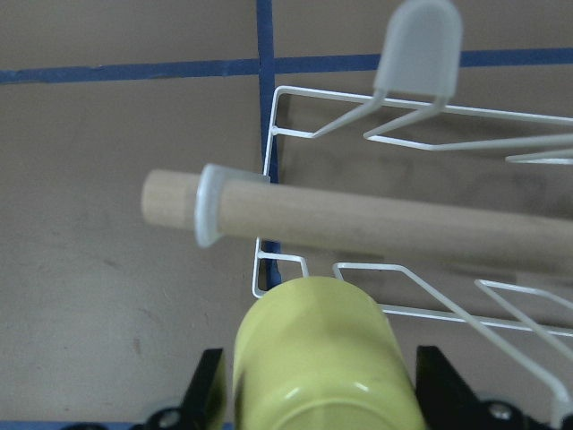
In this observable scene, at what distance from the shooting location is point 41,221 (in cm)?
27.6

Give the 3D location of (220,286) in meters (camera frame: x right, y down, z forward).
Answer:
(-0.047, 0.049, 0.273)

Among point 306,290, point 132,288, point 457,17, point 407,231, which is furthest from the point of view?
point 132,288

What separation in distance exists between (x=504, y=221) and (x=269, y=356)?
3.34 inches

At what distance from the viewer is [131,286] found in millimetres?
276

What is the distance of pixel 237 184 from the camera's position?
0.097 meters

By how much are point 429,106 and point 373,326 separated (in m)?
0.166

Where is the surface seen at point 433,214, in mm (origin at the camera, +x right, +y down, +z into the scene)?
(32, 0, 94)

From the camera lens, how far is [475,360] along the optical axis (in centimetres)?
26.8

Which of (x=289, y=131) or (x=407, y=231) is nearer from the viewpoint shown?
(x=407, y=231)

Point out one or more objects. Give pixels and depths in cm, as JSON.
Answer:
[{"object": "cup", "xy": [313, 359], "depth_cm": 12.3}, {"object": "rack", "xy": [362, 111], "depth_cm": 26.2}]

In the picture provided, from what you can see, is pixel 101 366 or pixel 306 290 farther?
pixel 101 366

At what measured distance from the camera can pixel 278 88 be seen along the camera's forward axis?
0.834 feet

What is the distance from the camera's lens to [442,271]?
0.872 feet

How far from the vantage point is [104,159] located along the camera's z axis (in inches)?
10.71

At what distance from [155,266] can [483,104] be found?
0.772 ft

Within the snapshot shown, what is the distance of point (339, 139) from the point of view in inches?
10.39

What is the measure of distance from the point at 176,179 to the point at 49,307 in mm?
239
